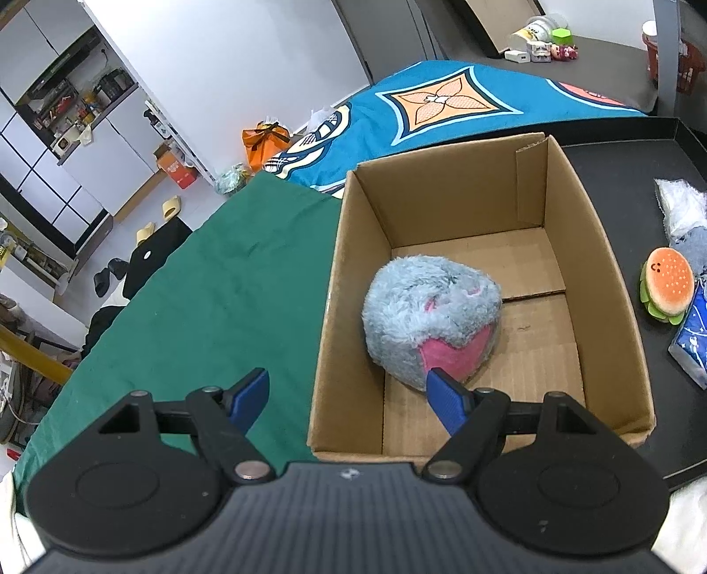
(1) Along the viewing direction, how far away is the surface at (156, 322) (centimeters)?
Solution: 39.9 centimeters
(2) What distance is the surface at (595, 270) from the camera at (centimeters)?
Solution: 13.8 centimeters
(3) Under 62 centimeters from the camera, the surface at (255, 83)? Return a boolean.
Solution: false
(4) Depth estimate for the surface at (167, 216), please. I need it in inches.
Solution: 61.0 inches
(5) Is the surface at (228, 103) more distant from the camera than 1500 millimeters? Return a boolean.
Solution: false
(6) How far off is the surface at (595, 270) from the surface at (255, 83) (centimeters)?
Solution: 141.1 centimeters
